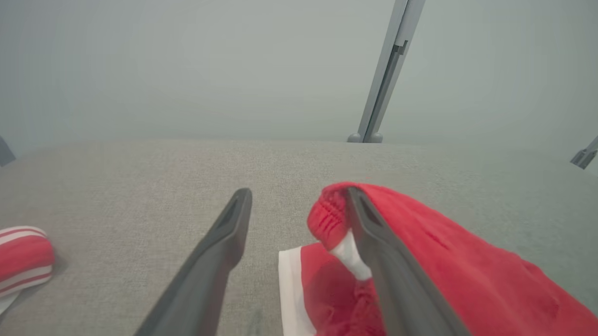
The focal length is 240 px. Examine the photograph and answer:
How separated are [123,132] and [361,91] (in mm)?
635

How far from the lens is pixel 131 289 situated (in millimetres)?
180

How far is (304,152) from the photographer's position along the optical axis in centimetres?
38.0

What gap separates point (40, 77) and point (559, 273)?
943 mm

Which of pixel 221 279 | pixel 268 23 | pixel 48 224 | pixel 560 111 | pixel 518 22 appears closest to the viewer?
pixel 221 279

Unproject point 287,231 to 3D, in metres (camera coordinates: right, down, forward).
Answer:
(-0.011, 0.063, 0.238)

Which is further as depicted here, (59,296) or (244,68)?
(244,68)

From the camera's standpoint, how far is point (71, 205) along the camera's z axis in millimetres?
245

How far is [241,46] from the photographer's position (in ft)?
1.79

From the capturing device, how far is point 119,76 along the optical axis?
0.54m

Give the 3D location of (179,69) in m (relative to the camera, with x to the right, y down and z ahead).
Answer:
(-0.273, -0.226, 0.553)

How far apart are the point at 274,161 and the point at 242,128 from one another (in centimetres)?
35.4

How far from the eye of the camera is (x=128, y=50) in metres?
0.51

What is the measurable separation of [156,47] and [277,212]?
19.45 inches

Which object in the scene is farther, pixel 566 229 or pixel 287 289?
pixel 566 229

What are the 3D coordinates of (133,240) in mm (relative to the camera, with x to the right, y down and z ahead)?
(-152, 67, 215)

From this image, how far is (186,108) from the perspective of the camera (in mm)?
608

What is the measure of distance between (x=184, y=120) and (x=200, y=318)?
654 mm

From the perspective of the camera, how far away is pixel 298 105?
0.65 metres

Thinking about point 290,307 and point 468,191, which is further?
point 468,191

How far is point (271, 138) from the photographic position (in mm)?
696

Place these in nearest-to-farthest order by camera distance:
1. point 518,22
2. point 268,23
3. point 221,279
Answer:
point 221,279
point 268,23
point 518,22

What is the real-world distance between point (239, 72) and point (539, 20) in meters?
0.80
